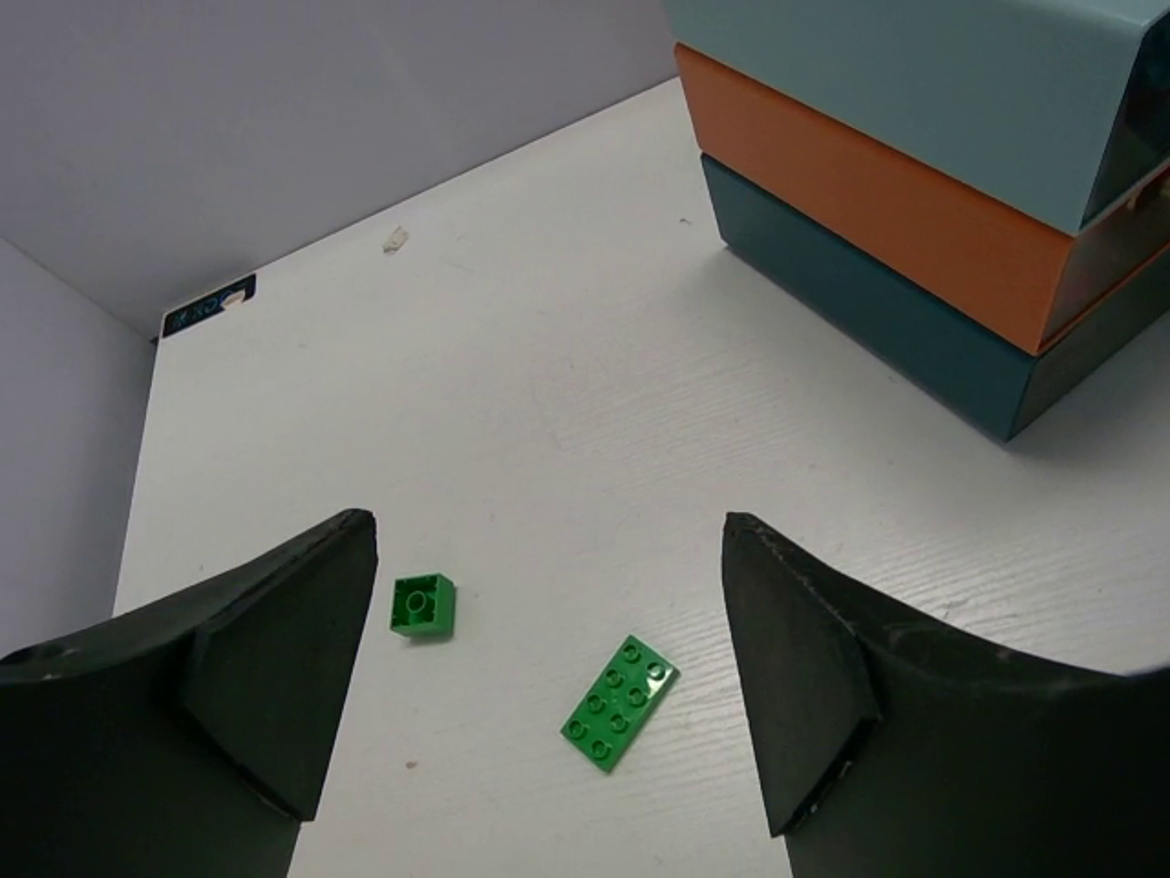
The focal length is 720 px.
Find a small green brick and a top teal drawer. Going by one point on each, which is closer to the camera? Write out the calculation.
Small green brick: pixel (615, 708), depth: about 37.3 cm
Top teal drawer: pixel (1033, 99), depth: about 21.8 cm
Depths: 21.8 < 37.3
Answer: top teal drawer
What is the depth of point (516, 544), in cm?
45.1
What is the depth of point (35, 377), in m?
0.603
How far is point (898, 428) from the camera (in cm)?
39.9
